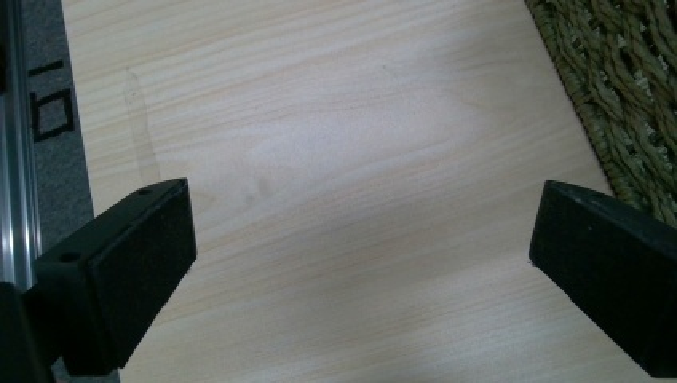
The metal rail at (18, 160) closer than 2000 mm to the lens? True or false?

true

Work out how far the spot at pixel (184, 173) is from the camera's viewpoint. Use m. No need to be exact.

0.17 m.

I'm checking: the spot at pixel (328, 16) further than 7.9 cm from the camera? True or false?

true

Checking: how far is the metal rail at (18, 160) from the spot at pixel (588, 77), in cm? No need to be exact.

roughly 128 cm

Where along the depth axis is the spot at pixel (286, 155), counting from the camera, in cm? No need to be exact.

About 17 cm.

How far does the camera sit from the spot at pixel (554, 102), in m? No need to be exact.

I'd estimate 0.16 m.

